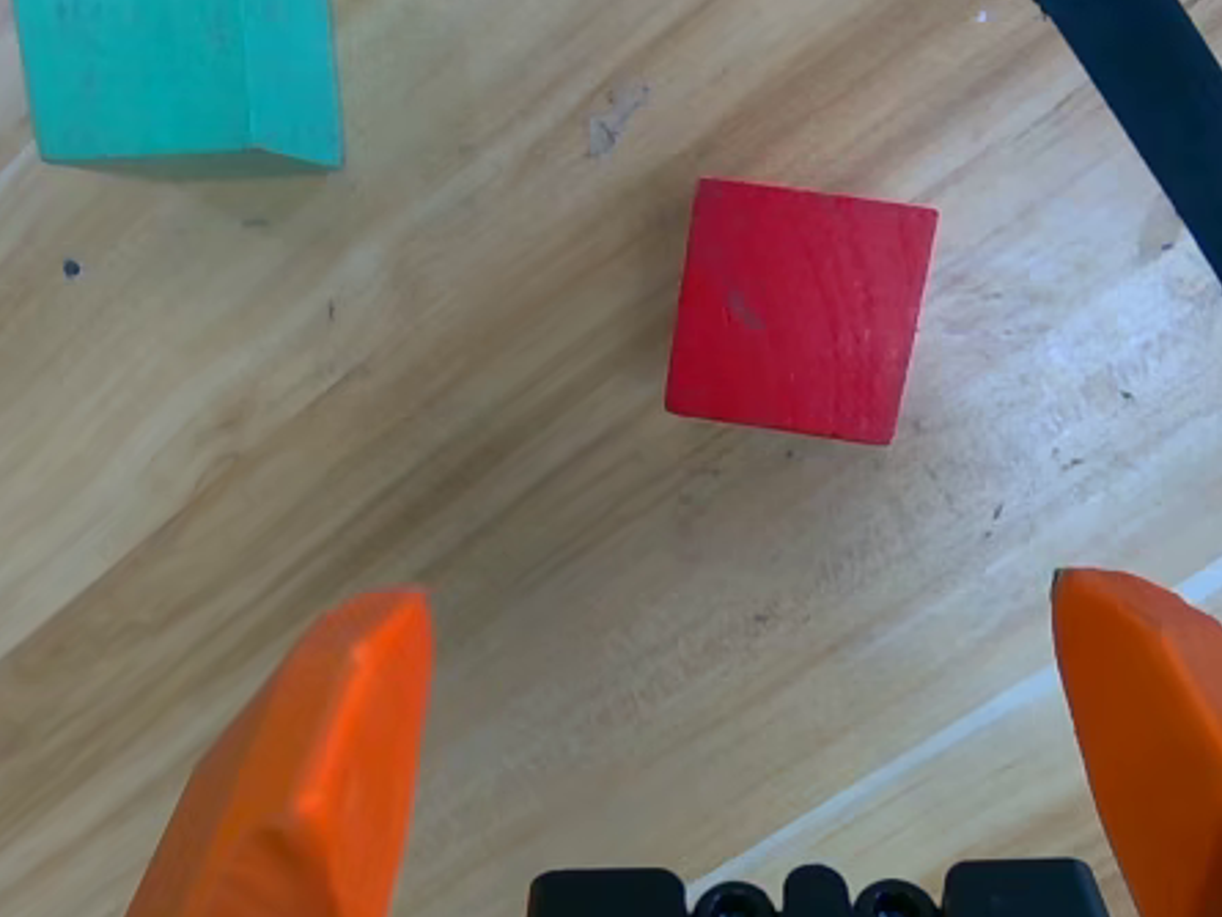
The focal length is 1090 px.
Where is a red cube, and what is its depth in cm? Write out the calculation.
Position in the image: (803, 281)
Edge pixels: (783, 430), (818, 194)
Size in the image = √((818 − 783)² + (430 − 194)²) = 239 px
Physical size ≈ 3.9 cm
Depth = focal length × physical size ÷ size in the image = 1090 × 3.9 ÷ 239 = 17.8 cm
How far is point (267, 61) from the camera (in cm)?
18.6
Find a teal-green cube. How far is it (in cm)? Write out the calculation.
Position in the image: (168, 15)
Edge pixels: (23, 48), (330, 26)
Size in the image = √((330 − 23)² + (48 − 26)²) = 308 px
Physical size ≈ 5.4 cm
Depth = focal length × physical size ÷ size in the image = 1090 × 5.4 ÷ 308 = 19.1 cm
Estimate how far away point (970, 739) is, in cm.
23.9
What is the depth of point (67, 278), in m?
0.232
